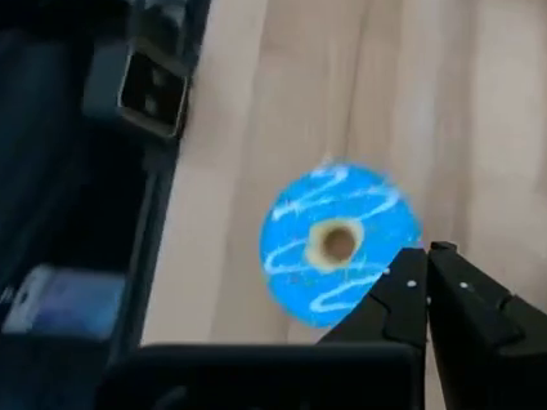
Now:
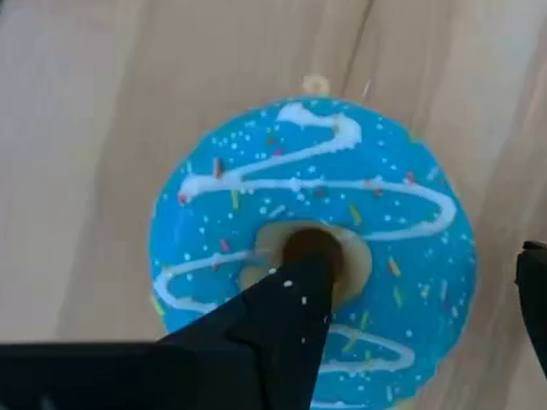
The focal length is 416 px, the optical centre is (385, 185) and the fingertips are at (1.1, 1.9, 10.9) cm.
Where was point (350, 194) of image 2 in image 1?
[347, 201]
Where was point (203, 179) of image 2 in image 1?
[283, 208]
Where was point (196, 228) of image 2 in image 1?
[282, 232]
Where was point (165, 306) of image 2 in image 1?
[269, 274]
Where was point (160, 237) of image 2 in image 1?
[266, 239]
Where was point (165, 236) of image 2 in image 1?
[268, 238]
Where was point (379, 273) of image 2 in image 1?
[370, 230]
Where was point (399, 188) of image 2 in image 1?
[369, 192]
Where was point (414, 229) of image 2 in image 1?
[379, 208]
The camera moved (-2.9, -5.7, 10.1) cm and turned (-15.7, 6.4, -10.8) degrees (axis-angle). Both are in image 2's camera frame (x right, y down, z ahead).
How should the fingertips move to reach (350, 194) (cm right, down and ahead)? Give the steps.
In image 1: (347, 201)
Lens distortion: small
Corrected for the turn = (347, 201) rotated by (15.7, -6.4, 10.8) degrees = (306, 73)
Shift in y = 73 − 194 = -121 px
Pixels from centre = 73 − 185 = -112 px
Depth = (focal length × move down − pixels from centre × move ahead) ÷ shift = (416 × (-5.7) − (-112) × 10.1) ÷ (-121) = (-2371.2 − (-1131.2)) ÷ (-121) = -1240 ÷ (-121) = 10.2 cm
Right of the camera = (x − centre x) × depth ÷ focal length = (350 − 385) × 10.2 ÷ 416 = -0.9 cm
Down from the camera = (y − centre y) × depth ÷ focal length = (194 − 185) × 10.2 ÷ 416 = 0.2 cm
From the fingertips = (right, down, depth) − fingertips = (-0.9, 0.2, 10.2) − (1.1, 1.9, 10.9) = (-2.0, -1.7, -0.7) cm
Between the fingers? maybe
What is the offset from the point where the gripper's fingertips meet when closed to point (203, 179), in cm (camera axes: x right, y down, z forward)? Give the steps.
In image 1: (283, 208)
Lens distortion: small
Corrected for the turn = (283, 208) rotated by (15.7, -6.4, 10.8) degrees = (237, 66)
Shift in y = 66 − 179 = -113 px
Pixels from centre = 66 − 185 = -119 px
Depth = (focal length × move down − pixels from centre × move ahead) ÷ shift = (416 × (-5.7) − (-119) × 10.1) ÷ (-113) = (-2371.2 − (-1201.9)) ÷ (-113) = -1169.3 ÷ (-113) = 10.3 cm
Right of the camera = (x − centre x) × depth ÷ focal length = (203 − 385) × 10.3 ÷ 416 = -4.5 cm
Down from the camera = (y − centre y) × depth ÷ focal length = (179 − 185) × 10.3 ÷ 416 = -0.1 cm
From the fingertips = (right, down, depth) − fingertips = (-4.5, -0.1, 10.3) − (1.1, 1.9, 10.9) = (-5.6, -2.0, -0.6) cm
Between the fingers? no
